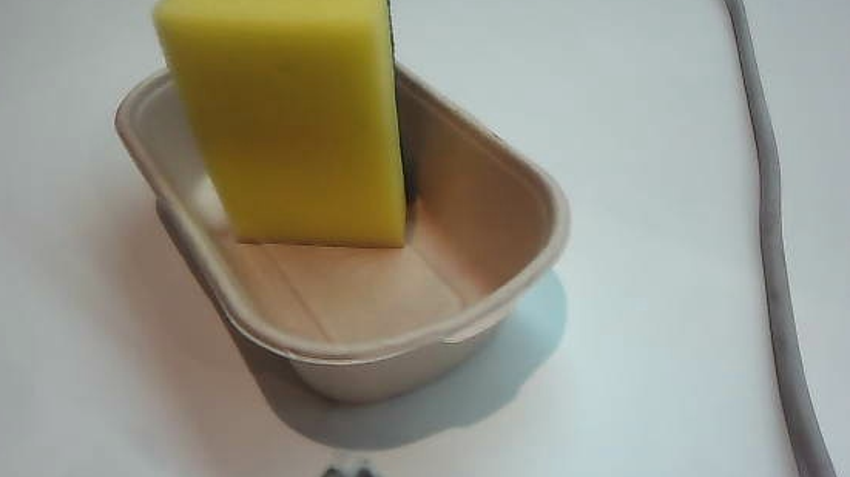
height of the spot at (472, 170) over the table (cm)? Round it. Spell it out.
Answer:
four centimetres
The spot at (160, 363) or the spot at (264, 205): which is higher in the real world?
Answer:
the spot at (264, 205)
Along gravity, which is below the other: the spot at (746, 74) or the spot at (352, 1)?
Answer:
the spot at (746, 74)
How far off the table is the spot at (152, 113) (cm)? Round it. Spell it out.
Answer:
four centimetres
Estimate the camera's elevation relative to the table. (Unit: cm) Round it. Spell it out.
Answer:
twenty centimetres
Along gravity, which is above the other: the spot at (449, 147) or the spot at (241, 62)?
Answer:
the spot at (241, 62)
